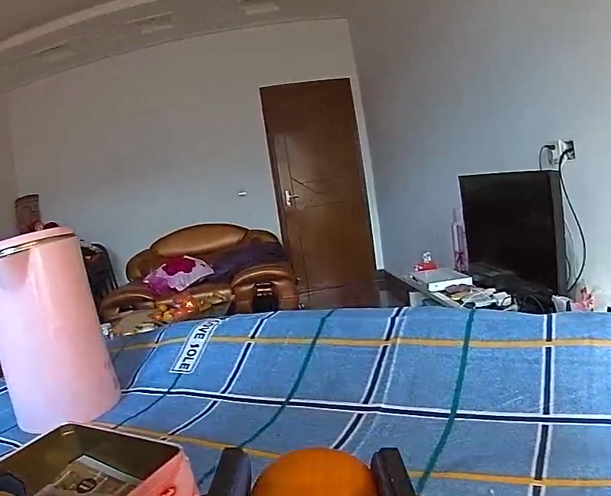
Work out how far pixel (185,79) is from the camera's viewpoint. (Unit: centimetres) Roughly 432 centimeters.
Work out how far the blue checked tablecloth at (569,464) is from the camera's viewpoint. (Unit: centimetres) Roughly 26 centimeters.
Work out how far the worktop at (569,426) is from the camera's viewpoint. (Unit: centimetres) Roughly 30 centimeters.
